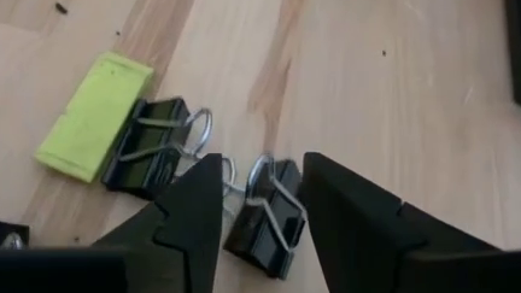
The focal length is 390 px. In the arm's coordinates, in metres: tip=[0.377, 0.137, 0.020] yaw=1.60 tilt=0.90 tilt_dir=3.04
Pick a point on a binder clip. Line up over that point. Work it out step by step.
Binder clip: pixel (265, 218)
Spot straight below the gripper: (241, 197)
Offset right in the image ≈ 0.008 m
Offset up in the image ≈ -0.008 m
Image right, in the arm's axes = (cos(yaw), sin(yaw)) = (cos(1.60), sin(1.60)) = (-0.029, 1.000)
Image up, in the arm's axes = (-sin(yaw), cos(yaw)) = (-1.000, -0.029)
Move = offset right * image right + offset up * image up = 0.008 * (-0.029, 1.000) + (-0.008) * (-1.000, -0.029) = (0.008, 0.008) m
New position = tip + move = (0.377, 0.137) + (0.008, 0.008) = (0.385, 0.145) m
Length of the move = sqrt(0.008^2 + 0.008^2) = 0.011 m
Already lined up (within 0.02 m)? 0.011 < 0.02, so yes
